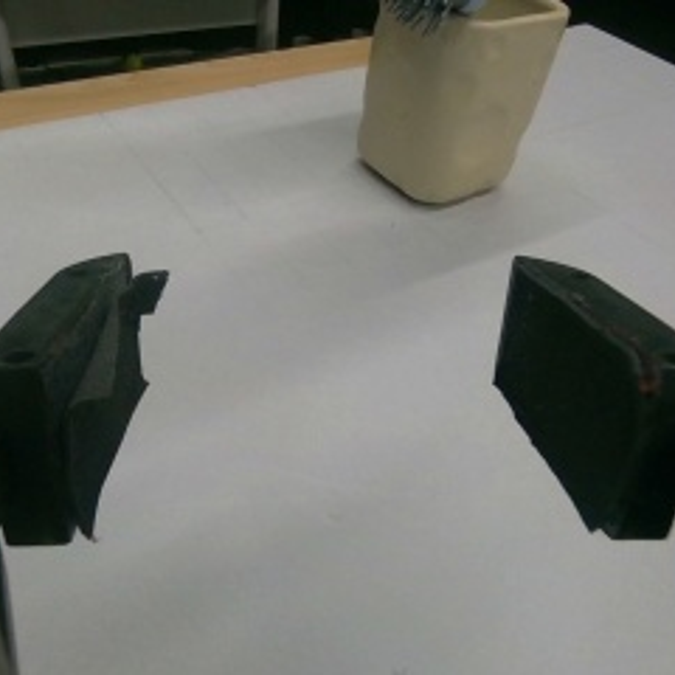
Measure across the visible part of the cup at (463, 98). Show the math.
Physical size ≈ 9.4 cm
Edge pixels: (367, 86), (532, 107)
Apparent size = sqrt((532 - 367)^2 + (107 - 86)^2) = 166 px
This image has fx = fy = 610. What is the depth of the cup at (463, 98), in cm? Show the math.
Depth = focal length * physical size / apparent size = 610 * 9.4 / 166 = 34.5 cm
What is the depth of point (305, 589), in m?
0.204
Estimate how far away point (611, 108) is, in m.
0.502
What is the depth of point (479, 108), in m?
0.323
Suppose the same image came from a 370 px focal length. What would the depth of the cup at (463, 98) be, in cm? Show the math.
Depth = focal length * physical size / apparent size = 370 * 9.4 / 166 = 21.0 cm
